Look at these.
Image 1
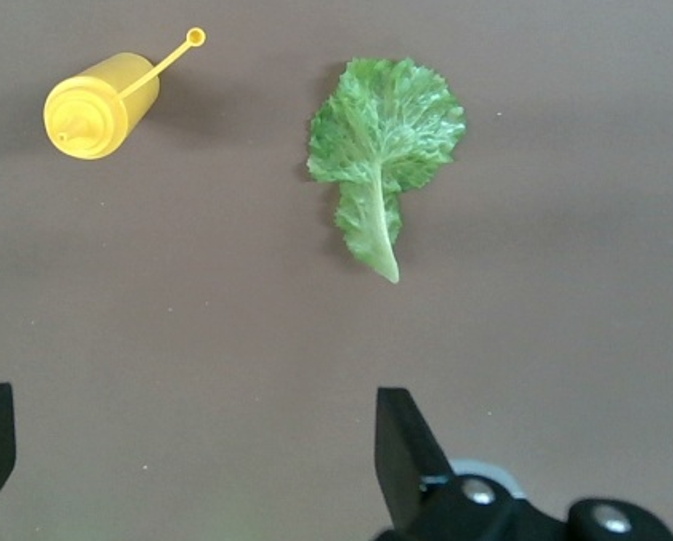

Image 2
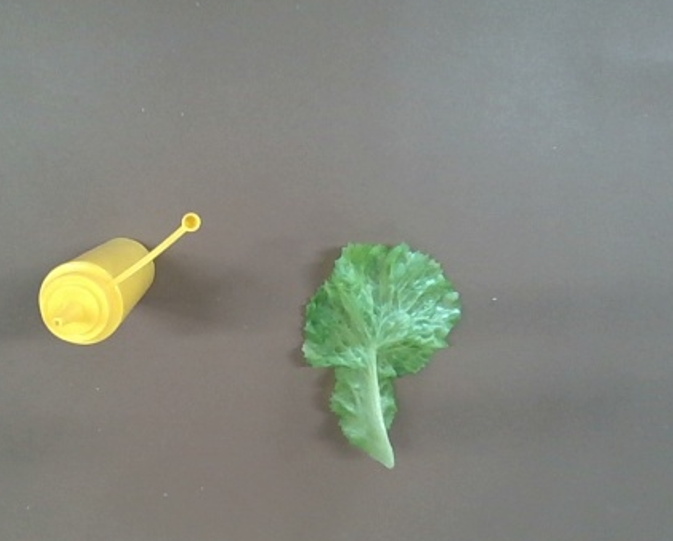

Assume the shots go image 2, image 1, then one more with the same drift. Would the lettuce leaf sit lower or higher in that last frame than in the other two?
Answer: Higher
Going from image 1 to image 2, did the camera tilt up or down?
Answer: Up
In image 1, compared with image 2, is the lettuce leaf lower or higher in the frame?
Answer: Higher
